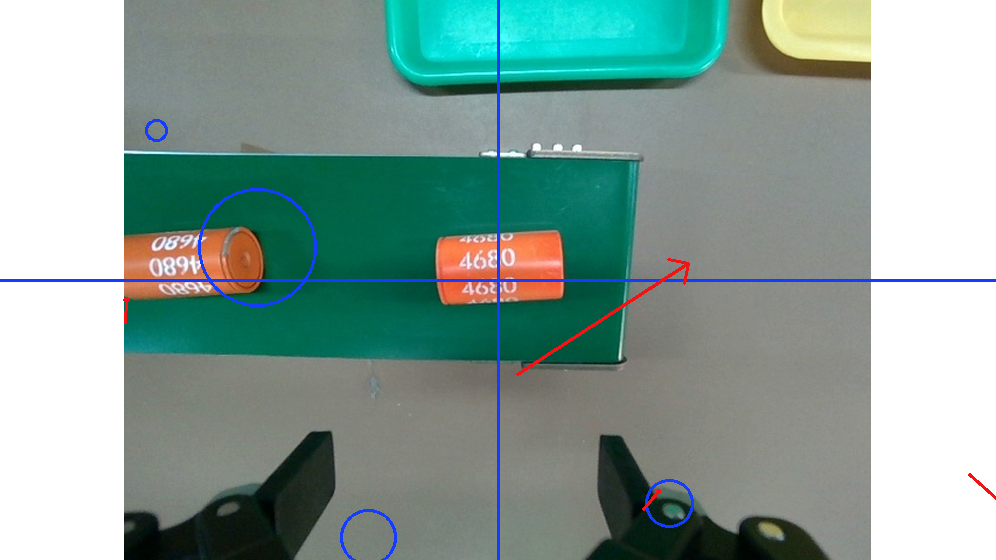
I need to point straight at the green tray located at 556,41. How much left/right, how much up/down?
5.7 centimetres right, then 22.6 centimetres up
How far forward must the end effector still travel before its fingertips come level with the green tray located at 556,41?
about 21.7 centimetres
